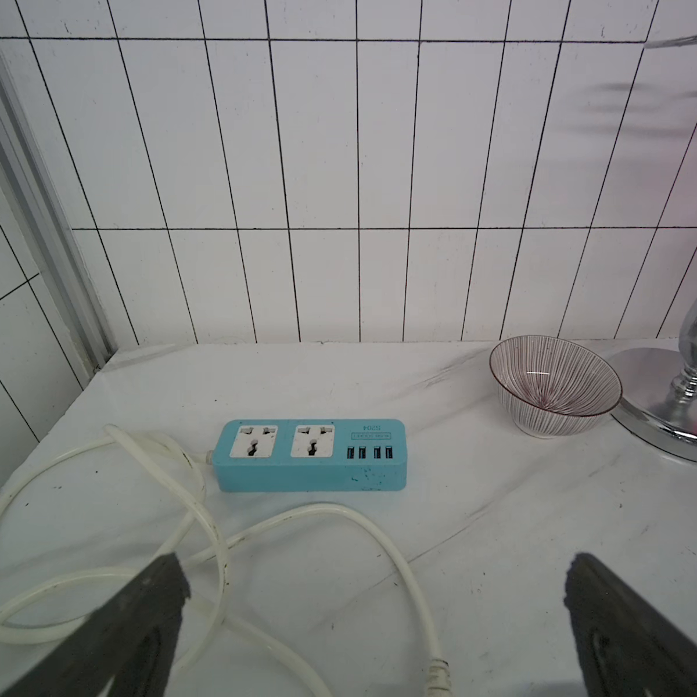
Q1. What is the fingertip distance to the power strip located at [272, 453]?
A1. 22.7 cm

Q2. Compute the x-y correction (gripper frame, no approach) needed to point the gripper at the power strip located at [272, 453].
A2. left by 7.2 cm, down by 12.0 cm

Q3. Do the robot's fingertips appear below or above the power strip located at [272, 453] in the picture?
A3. below

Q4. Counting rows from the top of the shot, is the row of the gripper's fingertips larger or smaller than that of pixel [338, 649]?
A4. smaller

